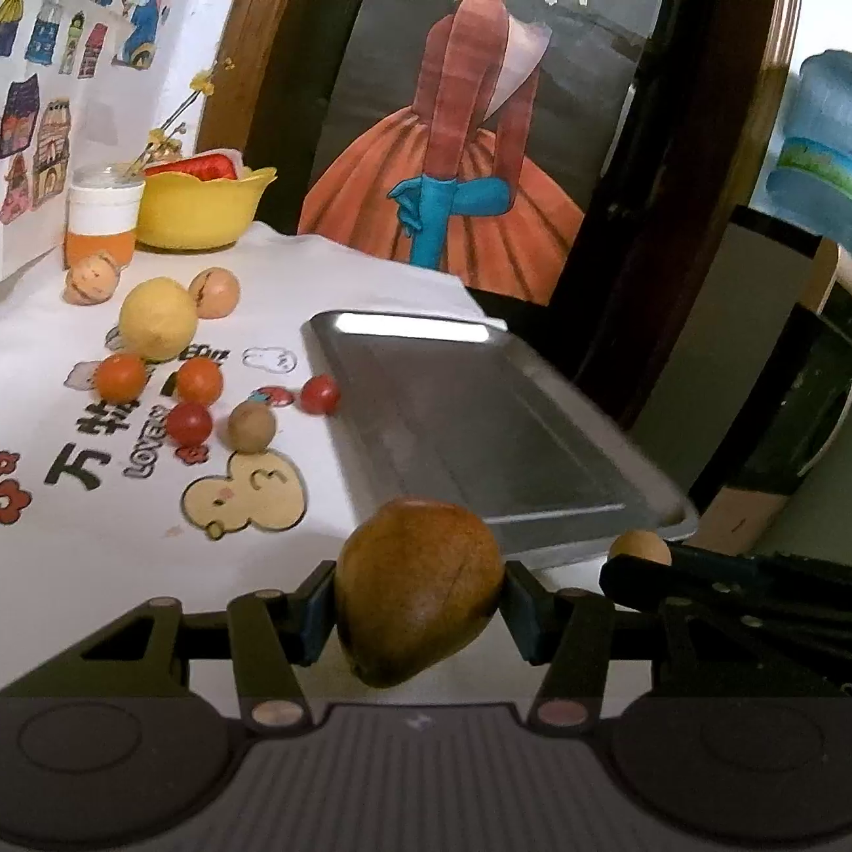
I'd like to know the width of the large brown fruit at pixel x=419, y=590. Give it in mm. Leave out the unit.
50
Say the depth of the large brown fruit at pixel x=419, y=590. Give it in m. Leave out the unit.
0.117
